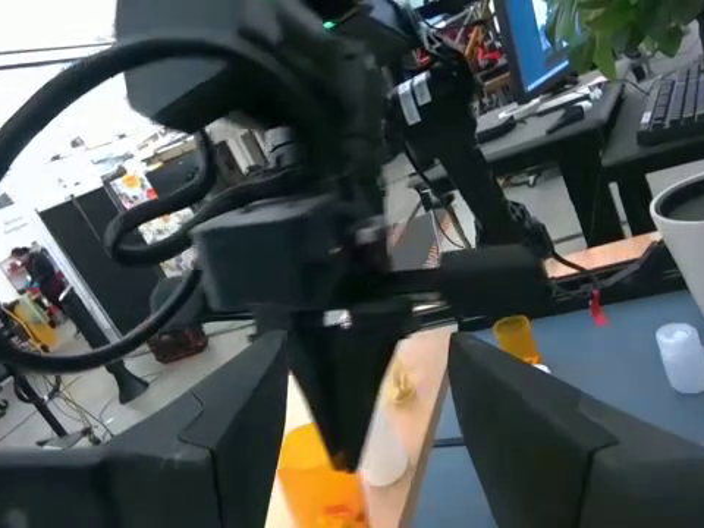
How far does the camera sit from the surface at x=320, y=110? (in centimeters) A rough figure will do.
Approximately 21 cm.
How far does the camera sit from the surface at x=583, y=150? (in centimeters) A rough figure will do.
Approximately 96 cm.
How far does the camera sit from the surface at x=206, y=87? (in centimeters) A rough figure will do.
Approximately 16 cm.
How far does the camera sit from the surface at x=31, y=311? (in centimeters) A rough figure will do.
Approximately 383 cm.
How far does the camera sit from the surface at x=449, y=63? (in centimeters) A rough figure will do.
Approximately 44 cm.
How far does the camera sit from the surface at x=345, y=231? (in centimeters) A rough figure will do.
Approximately 17 cm.
